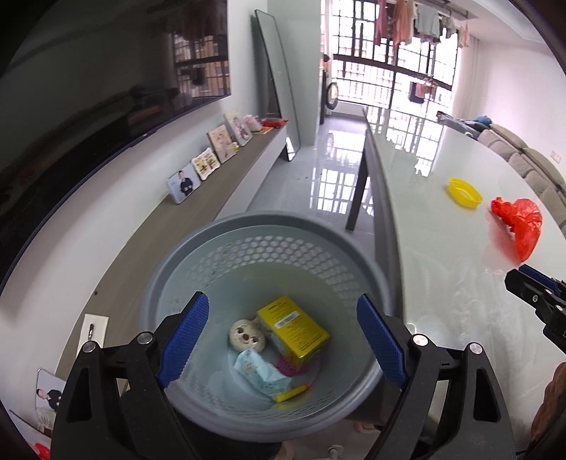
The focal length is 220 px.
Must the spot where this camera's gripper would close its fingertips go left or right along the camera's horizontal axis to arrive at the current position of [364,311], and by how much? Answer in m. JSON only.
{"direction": "right", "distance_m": 0.041}

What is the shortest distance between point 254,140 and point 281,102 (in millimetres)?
715

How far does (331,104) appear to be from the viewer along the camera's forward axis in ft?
9.272

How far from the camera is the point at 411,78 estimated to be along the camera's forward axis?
94.86 inches

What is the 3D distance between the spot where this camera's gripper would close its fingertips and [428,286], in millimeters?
154

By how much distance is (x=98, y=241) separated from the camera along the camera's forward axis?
55.0 centimetres

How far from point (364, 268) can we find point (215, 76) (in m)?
1.163

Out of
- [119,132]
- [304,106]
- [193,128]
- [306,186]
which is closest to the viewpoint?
[119,132]

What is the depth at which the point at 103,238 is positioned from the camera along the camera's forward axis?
573 millimetres

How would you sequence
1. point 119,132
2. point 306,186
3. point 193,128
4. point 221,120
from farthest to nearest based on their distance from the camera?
point 306,186, point 221,120, point 193,128, point 119,132

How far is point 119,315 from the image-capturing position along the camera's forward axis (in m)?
0.483

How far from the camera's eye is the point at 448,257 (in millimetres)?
203

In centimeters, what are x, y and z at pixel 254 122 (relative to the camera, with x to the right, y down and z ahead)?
(-20.3, -81.0, 137.9)

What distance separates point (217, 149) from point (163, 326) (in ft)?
3.751

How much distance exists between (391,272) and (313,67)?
2210mm

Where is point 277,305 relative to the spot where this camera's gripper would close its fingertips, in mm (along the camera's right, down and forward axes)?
(-9, 87, 242)

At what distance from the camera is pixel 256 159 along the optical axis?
114.4 centimetres

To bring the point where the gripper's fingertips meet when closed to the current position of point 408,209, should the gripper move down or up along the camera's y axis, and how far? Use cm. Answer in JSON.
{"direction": "up", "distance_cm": 7.3}

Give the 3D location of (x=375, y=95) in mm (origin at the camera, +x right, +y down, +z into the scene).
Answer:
(1631, -2506, 2989)

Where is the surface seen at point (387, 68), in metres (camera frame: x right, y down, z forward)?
(1.799, -2.883, 2.553)

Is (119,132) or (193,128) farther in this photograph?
(193,128)

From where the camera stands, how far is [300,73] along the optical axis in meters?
1.677

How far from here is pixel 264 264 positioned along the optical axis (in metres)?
0.339

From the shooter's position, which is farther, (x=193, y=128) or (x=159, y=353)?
(x=193, y=128)

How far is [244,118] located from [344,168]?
3.344 ft

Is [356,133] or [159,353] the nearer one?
[159,353]

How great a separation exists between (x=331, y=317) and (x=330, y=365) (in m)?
0.085
